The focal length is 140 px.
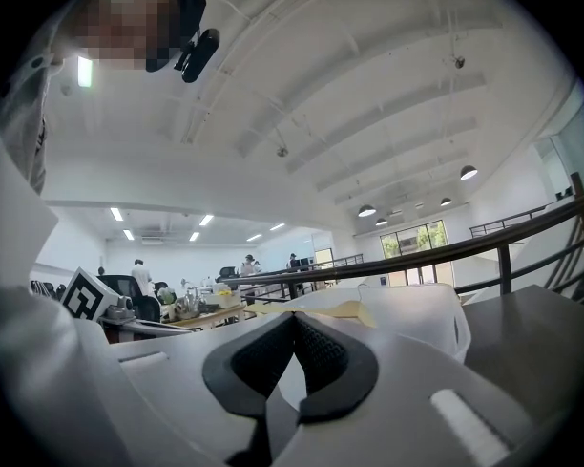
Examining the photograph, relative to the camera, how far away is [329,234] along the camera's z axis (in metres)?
5.192

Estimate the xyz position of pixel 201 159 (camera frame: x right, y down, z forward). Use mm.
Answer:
(-1664, -1363, 2280)

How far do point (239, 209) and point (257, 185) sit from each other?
823 mm

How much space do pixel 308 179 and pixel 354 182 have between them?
167.8cm

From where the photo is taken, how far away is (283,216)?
363.1 cm

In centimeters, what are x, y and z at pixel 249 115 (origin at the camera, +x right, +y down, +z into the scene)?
(-75.2, -207.8, 209.6)

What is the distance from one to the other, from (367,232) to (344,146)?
3.664 metres

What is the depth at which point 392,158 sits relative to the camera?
11.028 ft

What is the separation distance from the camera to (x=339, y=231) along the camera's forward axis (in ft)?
18.116

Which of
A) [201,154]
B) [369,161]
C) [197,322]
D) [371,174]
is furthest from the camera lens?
[371,174]

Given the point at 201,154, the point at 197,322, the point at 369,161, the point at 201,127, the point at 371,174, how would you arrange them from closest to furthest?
the point at 197,322
the point at 201,127
the point at 201,154
the point at 369,161
the point at 371,174

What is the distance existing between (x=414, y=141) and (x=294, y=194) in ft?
12.384

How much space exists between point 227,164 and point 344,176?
3.426 metres

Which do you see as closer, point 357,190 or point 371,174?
point 371,174

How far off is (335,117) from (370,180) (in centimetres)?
290.3

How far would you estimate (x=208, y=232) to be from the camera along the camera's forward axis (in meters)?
5.314

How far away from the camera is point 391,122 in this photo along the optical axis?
8.020 ft

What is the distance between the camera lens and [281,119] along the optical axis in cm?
218.7

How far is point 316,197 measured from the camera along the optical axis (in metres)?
5.049

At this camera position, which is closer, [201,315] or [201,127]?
[201,315]

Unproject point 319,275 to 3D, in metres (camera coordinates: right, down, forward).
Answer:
(0.190, 0.294, 0.974)

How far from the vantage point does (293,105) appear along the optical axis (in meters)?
1.967

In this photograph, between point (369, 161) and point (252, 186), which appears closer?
point (252, 186)
